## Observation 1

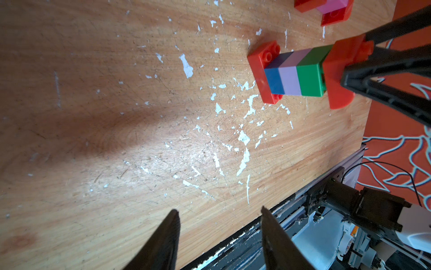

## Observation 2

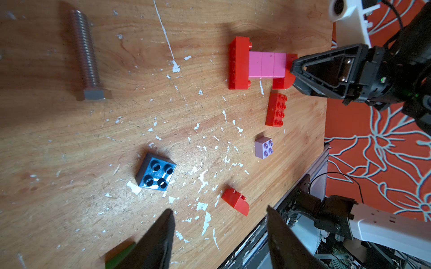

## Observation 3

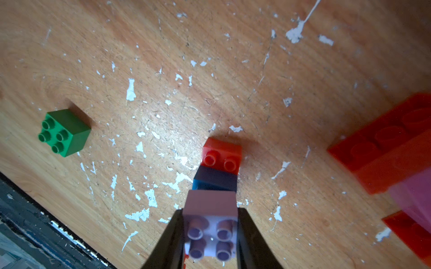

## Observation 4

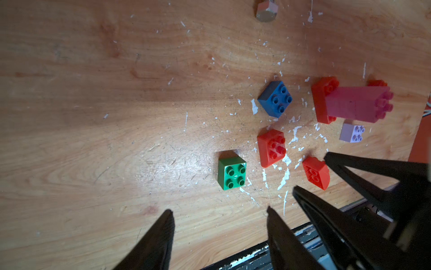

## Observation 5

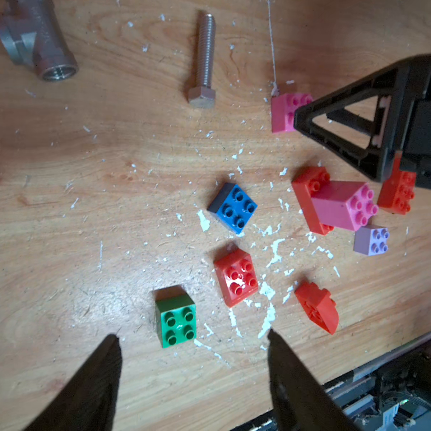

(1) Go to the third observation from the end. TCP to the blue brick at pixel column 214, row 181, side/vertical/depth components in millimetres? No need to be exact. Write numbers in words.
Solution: Two millimetres to the right, seven millimetres up, twenty-two millimetres forward.
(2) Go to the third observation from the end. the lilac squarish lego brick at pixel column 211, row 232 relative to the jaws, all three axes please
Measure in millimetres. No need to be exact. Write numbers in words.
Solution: Zero millimetres to the left, two millimetres down, eight millimetres back.
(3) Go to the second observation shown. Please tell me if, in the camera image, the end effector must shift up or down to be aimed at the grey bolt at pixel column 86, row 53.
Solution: Up.
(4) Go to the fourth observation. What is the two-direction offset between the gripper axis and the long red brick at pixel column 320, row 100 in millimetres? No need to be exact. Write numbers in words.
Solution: One hundred sixty-two millimetres to the right, twenty millimetres up.
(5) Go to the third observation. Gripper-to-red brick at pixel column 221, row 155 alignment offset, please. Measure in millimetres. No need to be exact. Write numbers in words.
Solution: Eight millimetres to the right, eighteen millimetres up.
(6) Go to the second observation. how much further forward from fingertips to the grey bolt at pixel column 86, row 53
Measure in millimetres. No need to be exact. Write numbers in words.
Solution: Seventy-three millimetres.
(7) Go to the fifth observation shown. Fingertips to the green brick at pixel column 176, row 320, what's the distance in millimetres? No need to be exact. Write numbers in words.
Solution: One hundred fourteen millimetres.
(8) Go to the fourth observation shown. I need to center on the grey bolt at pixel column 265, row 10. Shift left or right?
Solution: Right.
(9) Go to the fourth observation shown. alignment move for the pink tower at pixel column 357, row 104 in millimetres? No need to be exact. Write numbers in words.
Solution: One hundred eighty-two millimetres to the right, twenty-seven millimetres up.
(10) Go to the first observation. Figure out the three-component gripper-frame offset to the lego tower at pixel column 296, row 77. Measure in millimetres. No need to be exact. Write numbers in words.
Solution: Seventy-eight millimetres to the right, sixty-five millimetres up, ninety-three millimetres forward.
